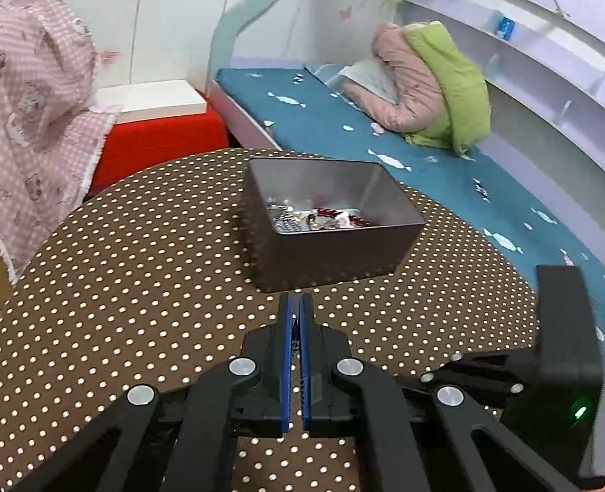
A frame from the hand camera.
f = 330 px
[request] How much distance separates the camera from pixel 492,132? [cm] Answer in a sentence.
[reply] Pixel 492,132 lies at roughly 145.9 centimeters from the camera.
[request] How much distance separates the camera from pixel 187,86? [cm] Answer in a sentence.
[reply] Pixel 187,86 lies at roughly 123.2 centimeters from the camera.
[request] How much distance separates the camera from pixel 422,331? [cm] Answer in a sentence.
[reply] Pixel 422,331 lies at roughly 27.3 centimeters from the camera.
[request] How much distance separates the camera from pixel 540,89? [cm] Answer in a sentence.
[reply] Pixel 540,89 lies at roughly 113.1 centimeters from the camera.
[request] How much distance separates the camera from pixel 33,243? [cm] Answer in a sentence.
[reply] Pixel 33,243 lies at roughly 58.7 centimeters from the camera.
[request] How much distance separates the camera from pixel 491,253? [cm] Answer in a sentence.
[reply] Pixel 491,253 lies at roughly 38.7 centimeters from the camera.
